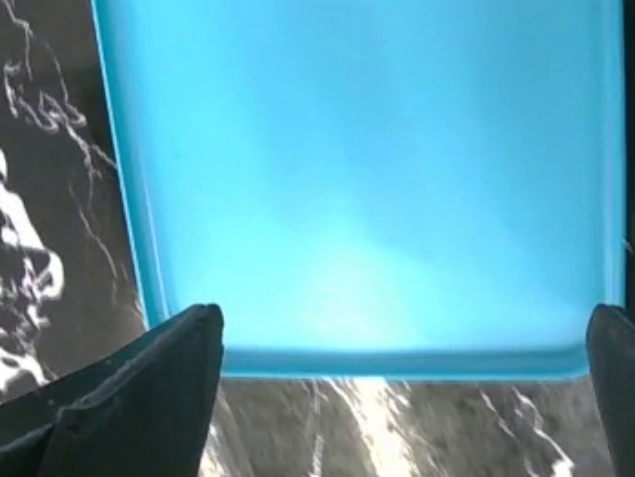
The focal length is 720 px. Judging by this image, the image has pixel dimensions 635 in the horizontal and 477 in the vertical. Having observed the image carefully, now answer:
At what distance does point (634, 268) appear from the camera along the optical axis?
0.806 ft

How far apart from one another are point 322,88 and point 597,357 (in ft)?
0.519

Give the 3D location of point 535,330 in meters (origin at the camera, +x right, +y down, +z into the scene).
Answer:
(0.081, 0.034, 0.258)

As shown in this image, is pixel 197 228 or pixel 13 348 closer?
pixel 197 228

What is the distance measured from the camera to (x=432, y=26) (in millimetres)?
244

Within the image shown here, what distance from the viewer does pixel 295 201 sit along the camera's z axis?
27.6 cm

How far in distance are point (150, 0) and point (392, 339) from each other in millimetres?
156

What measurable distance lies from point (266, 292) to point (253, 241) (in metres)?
0.021

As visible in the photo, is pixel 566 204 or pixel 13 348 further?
pixel 13 348

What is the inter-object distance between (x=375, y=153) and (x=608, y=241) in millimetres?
90

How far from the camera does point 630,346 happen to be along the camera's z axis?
0.114 m

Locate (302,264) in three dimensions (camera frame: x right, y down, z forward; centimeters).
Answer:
(-0.5, 1.0, 28.1)

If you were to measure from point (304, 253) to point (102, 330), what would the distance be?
4.00 inches

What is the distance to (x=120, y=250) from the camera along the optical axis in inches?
12.11

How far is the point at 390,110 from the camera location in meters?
0.256

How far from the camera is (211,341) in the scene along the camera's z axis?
0.144 meters

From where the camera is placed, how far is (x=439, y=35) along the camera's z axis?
9.60 inches

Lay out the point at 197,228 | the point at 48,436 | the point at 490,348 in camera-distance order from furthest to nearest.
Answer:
1. the point at 197,228
2. the point at 490,348
3. the point at 48,436

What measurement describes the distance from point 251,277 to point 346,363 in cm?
5.1

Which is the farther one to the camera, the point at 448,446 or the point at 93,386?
the point at 448,446

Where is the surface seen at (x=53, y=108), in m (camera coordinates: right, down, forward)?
(-0.105, -0.052, 0.301)

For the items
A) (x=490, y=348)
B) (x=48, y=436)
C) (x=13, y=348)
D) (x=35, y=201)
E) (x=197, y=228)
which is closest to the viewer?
(x=48, y=436)

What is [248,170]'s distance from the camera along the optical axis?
10.95 inches
